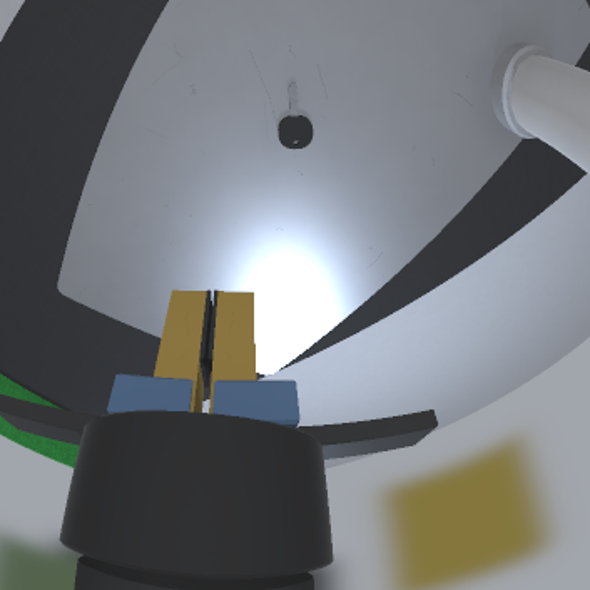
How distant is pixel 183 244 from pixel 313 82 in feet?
0.614

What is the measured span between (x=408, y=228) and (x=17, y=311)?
1.689 ft

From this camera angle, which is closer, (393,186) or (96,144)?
(96,144)

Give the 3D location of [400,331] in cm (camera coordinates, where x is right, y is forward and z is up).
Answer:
(68.5, 201.0, -24.7)

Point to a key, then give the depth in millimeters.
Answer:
(295, 124), 218 millimeters

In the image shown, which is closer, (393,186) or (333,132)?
(333,132)

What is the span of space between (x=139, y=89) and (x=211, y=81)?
0.056 metres

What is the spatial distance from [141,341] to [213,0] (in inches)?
15.53

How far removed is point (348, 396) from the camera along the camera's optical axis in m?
2.604

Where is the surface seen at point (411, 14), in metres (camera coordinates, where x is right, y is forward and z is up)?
(0.100, 0.164, 0.200)

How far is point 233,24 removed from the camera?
160 mm

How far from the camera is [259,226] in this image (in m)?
0.285

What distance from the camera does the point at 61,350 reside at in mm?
400

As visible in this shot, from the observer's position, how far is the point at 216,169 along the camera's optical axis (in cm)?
24.0

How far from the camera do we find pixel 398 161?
0.254 m

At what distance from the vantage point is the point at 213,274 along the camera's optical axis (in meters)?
0.320

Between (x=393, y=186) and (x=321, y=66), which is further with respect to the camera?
(x=393, y=186)

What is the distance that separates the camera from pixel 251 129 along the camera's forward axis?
220 millimetres
